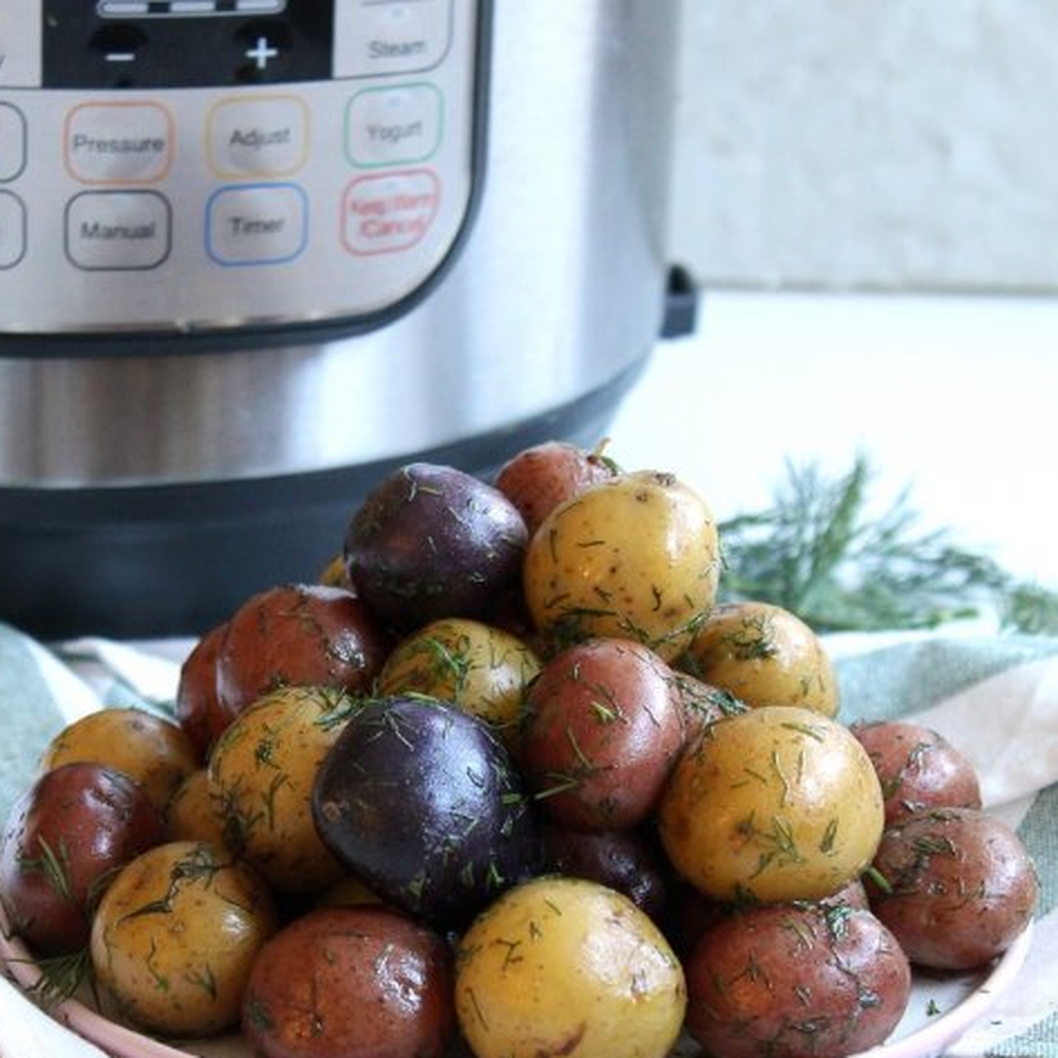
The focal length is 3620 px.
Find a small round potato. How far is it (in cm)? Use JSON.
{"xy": [567, 989], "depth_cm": 57.6}
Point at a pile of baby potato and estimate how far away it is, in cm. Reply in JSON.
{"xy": [511, 808], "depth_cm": 59.9}
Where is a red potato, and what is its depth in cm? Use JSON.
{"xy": [795, 987], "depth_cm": 58.9}
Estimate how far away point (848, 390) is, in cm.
103.3
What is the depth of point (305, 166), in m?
0.77
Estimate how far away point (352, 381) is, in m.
0.79
